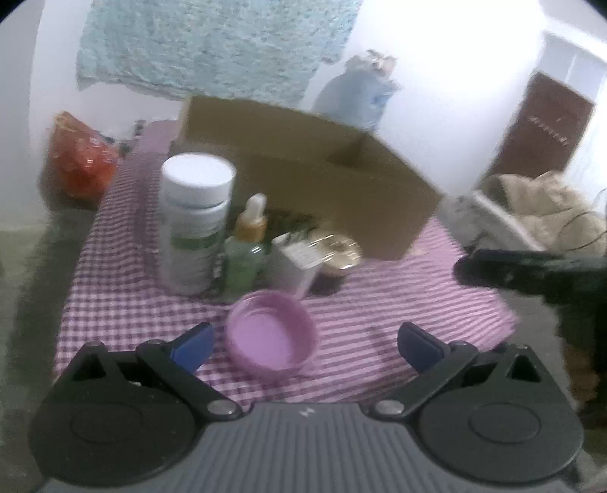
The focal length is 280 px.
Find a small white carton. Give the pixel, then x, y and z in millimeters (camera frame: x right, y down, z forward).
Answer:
[294, 266], at (-9, 14, 249)

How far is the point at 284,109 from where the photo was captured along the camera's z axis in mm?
406

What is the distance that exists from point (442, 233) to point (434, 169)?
2066 millimetres

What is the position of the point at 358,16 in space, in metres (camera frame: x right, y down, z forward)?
(0.308, -1.362, 1.191)

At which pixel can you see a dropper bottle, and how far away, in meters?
(247, 247), 0.214 meters

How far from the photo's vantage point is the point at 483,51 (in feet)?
4.991

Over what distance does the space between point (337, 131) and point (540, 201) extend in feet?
2.485

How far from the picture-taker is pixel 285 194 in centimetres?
26.2

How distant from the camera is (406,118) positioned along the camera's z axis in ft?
5.923

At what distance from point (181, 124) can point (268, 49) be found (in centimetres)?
135.4

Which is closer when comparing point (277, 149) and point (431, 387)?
point (431, 387)

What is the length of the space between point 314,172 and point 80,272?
0.241 meters

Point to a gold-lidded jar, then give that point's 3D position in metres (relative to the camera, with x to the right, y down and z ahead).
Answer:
(338,252), at (0.034, 0.003, 0.287)

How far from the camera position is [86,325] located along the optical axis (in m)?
0.167

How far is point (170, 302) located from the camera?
0.723 feet

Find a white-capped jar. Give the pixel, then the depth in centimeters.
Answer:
[195, 224], 18.8 centimeters

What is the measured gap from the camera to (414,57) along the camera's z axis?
1.474 m

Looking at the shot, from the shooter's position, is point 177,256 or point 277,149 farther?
point 277,149

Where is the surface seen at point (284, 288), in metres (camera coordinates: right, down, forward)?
(-0.020, 0.037, 0.265)

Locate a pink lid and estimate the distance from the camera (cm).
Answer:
(271, 336), 23.0 cm

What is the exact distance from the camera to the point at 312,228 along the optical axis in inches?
11.89

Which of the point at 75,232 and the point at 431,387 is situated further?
the point at 75,232
